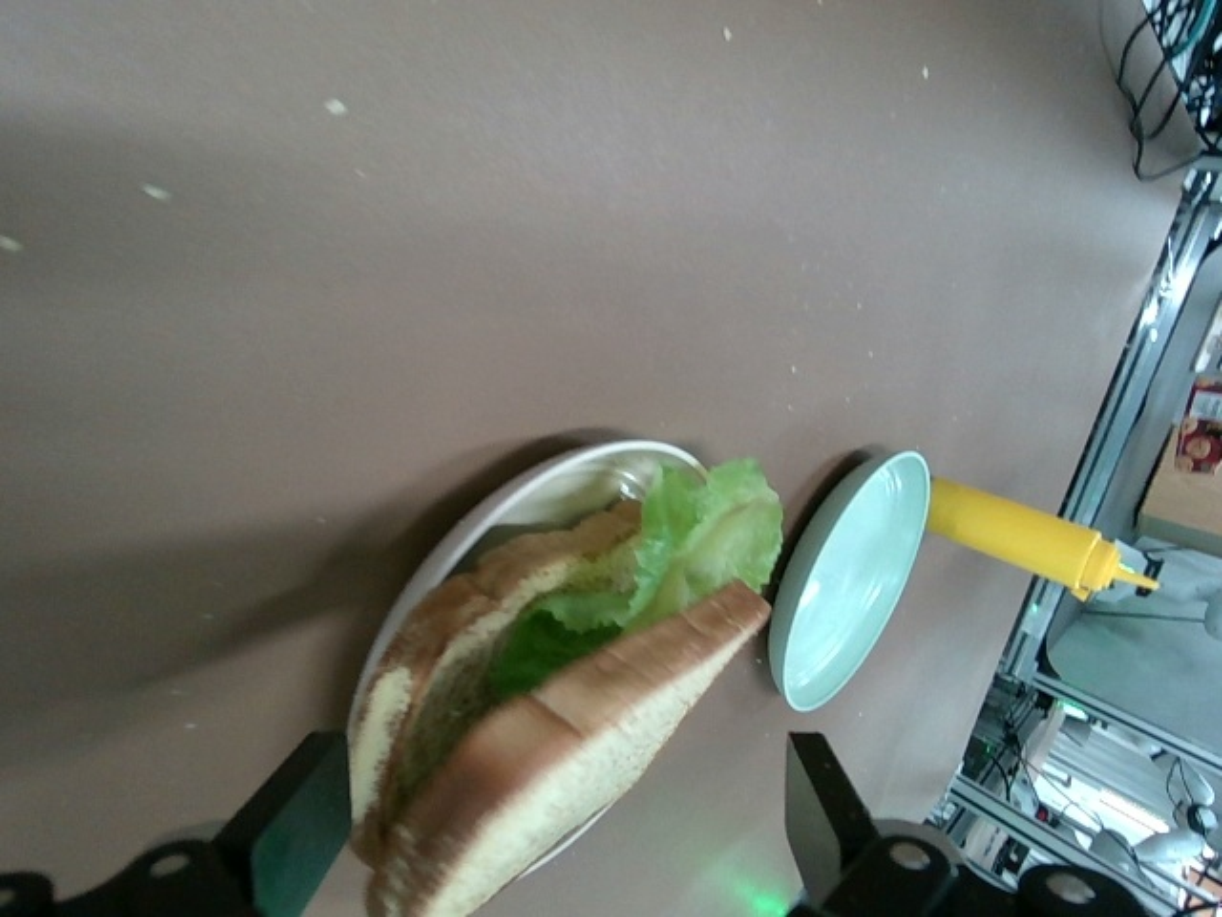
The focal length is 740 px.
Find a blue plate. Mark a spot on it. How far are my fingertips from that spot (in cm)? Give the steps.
Where the fingertips would meet: at (570, 746), depth ≈ 16.4 cm
Blue plate: at (850, 564), depth ≈ 56.0 cm
Forward = object depth - fingertip depth = 56.0 - 16.4 = 39.6 cm
Right of the fingertips ≈ 18.8 cm
Down from the fingertips ≈ 1.2 cm
Distance = sqrt(forward^2 + right^2 + down^2) = sqrt(39.6^2 + 18.8^2 + 1.2^2) = 43.9 cm
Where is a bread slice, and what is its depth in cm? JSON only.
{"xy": [554, 755], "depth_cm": 19.4}
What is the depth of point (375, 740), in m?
0.212
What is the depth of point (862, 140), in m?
0.380
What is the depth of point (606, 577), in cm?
26.4
